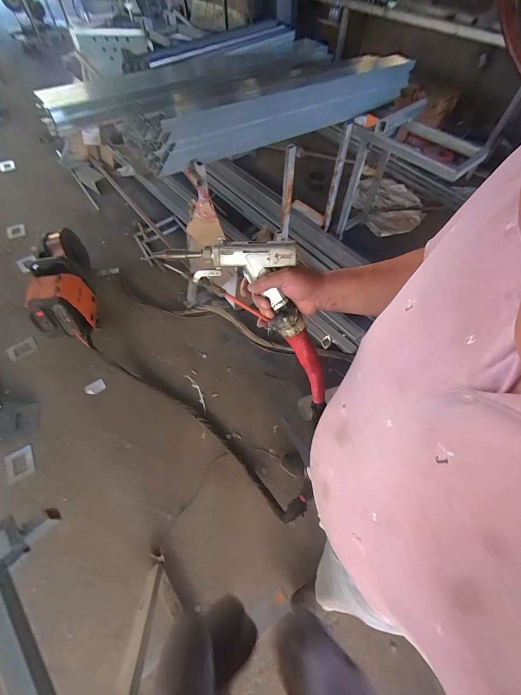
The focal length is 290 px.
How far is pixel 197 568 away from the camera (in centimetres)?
114.7

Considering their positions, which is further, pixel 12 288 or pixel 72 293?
pixel 12 288

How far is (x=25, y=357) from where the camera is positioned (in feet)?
5.275

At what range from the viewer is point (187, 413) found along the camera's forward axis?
1465mm

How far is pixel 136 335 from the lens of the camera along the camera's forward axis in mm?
1794

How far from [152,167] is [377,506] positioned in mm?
1469

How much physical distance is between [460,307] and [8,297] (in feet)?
7.488

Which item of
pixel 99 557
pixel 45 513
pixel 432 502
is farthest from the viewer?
pixel 99 557

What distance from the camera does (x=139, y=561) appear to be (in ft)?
3.837

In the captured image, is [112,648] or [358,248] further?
[358,248]

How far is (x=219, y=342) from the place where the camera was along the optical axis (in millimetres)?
1699

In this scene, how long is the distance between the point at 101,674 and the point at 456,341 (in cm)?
150.3

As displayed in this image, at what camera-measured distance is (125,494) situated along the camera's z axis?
1293mm

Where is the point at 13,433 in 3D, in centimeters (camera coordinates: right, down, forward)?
(-118.9, 41.3, 139.2)

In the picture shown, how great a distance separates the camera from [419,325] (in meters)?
0.273

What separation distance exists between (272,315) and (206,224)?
1.131m

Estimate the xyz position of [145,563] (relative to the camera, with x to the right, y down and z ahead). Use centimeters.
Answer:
(-46.0, 86.7, 116.2)

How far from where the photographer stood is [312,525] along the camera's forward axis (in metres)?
1.205

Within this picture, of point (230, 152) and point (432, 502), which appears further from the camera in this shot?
point (230, 152)

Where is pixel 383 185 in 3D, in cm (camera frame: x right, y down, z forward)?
(96.6, -127.4, 227.5)

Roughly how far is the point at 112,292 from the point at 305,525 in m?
1.656

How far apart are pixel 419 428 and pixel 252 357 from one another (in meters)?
1.401

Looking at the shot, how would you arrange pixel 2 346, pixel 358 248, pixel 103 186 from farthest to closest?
1. pixel 103 186
2. pixel 358 248
3. pixel 2 346
